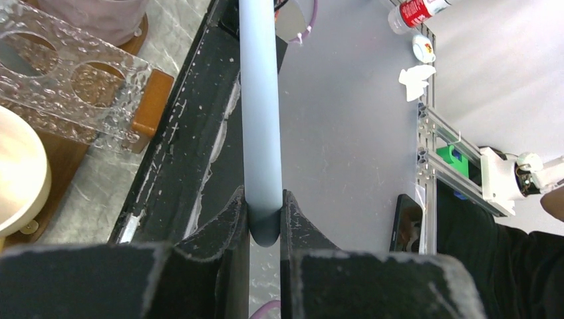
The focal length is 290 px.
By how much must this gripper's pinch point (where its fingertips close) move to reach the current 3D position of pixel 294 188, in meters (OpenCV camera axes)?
(0.025, 0.022, 0.273)

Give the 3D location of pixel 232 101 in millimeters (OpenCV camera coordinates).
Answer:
(-67, -82, 392)

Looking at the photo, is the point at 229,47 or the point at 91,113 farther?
the point at 229,47

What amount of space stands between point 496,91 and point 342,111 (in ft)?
2.95

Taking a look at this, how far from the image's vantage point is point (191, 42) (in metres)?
0.38

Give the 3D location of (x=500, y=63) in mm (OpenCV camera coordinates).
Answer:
(721, -322, 934)

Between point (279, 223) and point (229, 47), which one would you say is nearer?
point (279, 223)

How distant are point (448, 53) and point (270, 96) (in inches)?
40.69

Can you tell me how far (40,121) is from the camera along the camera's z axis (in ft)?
0.79

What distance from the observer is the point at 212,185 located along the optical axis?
351mm

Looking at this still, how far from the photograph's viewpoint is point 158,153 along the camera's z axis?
0.33 m

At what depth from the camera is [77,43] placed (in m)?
0.23

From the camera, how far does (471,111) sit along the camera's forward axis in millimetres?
1202

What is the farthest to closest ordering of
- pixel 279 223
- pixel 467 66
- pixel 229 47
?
1. pixel 467 66
2. pixel 229 47
3. pixel 279 223

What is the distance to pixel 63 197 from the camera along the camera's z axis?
0.27 m

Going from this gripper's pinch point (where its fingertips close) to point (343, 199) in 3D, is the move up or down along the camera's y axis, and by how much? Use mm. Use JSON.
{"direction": "down", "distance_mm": 46}

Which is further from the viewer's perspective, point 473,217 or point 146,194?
point 473,217

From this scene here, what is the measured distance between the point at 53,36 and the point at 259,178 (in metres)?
0.22

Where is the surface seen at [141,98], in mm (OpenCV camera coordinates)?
(-116, -52, 238)

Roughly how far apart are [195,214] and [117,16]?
0.21m

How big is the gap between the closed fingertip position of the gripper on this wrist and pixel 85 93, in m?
0.18

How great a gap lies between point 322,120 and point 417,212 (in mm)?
283

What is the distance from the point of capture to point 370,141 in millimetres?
551

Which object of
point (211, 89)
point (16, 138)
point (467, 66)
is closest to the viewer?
point (16, 138)

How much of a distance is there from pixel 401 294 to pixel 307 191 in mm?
406

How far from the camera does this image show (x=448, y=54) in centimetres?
92.2

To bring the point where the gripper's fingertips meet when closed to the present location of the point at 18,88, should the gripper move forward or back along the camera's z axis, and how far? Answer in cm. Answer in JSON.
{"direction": "forward", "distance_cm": 5.1}
